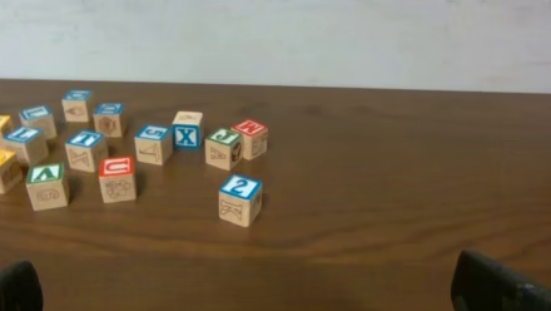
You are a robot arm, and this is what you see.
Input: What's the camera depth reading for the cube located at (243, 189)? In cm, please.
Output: 34.7
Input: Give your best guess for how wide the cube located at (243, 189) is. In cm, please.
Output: 3.9
